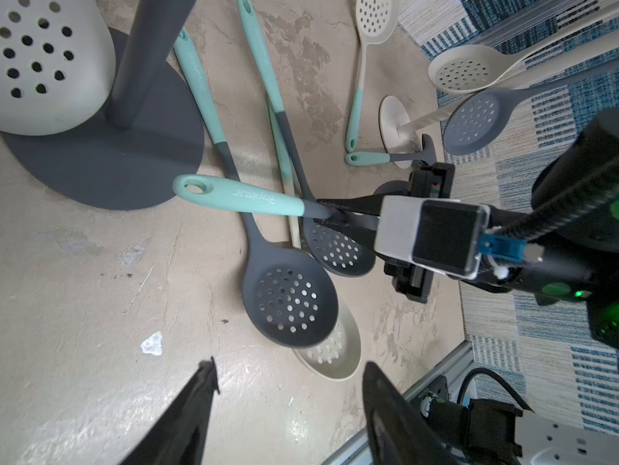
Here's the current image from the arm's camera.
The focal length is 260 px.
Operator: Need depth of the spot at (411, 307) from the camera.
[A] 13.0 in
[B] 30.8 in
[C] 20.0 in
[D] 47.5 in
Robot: C
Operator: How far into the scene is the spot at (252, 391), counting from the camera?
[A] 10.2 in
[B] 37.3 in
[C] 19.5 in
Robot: A
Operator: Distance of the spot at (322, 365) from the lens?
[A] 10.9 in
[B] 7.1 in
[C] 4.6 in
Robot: A
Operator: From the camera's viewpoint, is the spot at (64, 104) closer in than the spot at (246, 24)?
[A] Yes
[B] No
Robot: A
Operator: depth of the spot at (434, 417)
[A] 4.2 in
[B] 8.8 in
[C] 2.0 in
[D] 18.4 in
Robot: D
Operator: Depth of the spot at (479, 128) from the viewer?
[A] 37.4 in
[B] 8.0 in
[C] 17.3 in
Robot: C
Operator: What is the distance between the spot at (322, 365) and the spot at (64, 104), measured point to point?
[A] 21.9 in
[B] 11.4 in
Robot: B
